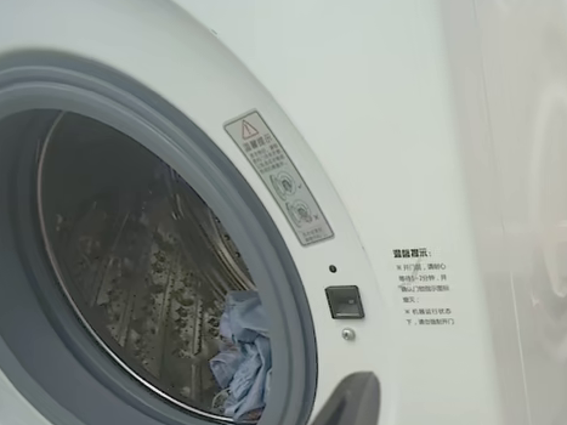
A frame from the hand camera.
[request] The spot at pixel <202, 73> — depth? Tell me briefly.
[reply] Around 38.1 centimeters.
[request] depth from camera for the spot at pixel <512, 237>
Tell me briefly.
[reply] About 35.1 centimeters.
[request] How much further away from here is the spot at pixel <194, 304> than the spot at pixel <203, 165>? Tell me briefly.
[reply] The spot at pixel <194, 304> sits 46.9 centimeters further back.
